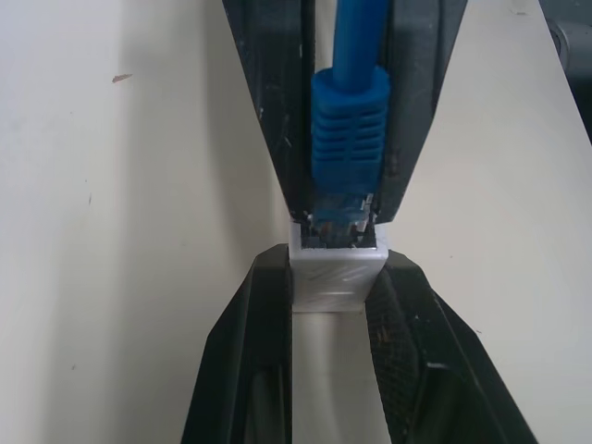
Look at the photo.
- camera-to-spot at pixel (93, 216) minus camera-to-white coupler at (337, 271) in centimeters? Roughly is fine. Answer in a sentence.
- In this image, the spot at pixel (93, 216) is behind the white coupler at (337, 271) by roughly 3 cm.
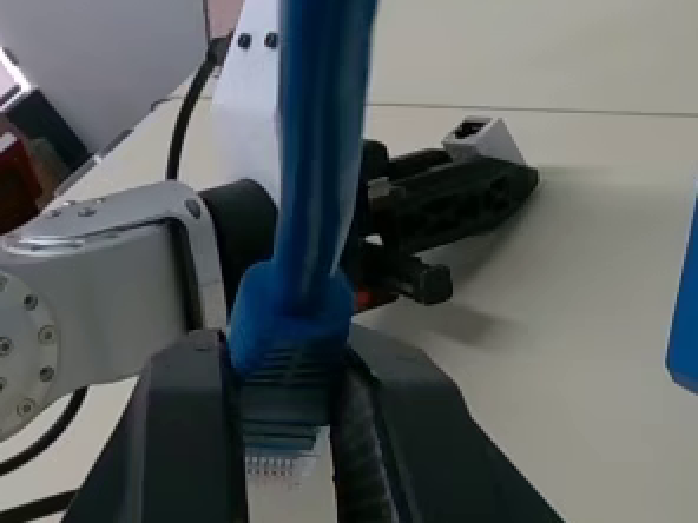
- camera-to-spot at pixel (501, 260) minus camera-to-spot at pixel (321, 267) in centimeters? Roughly is fine. Answer in a sentence.
- In this image, the spot at pixel (501, 260) is behind the spot at pixel (321, 267) by roughly 28 cm.
